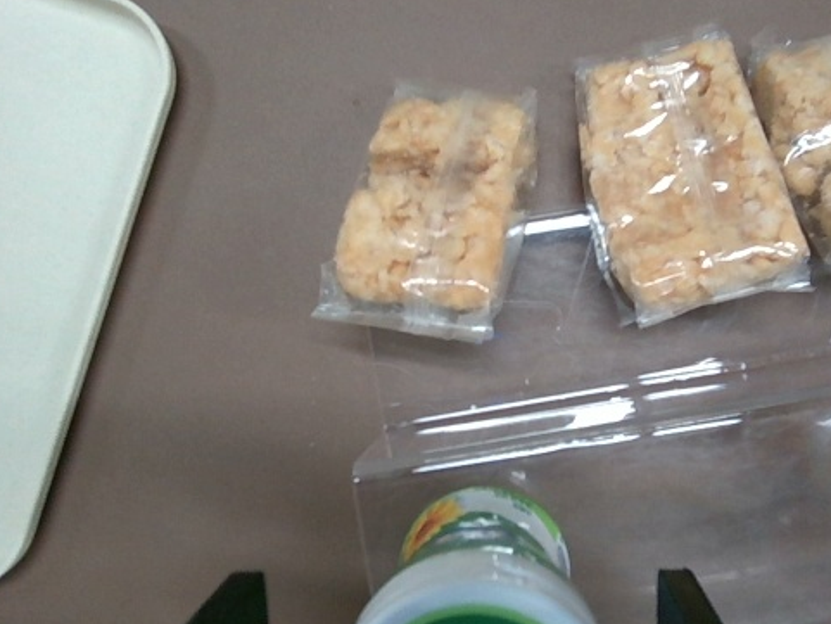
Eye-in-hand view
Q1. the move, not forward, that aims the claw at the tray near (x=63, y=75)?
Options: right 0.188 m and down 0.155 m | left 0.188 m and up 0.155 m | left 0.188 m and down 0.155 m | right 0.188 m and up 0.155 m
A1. left 0.188 m and up 0.155 m

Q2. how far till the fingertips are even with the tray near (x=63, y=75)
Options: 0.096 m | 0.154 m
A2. 0.154 m

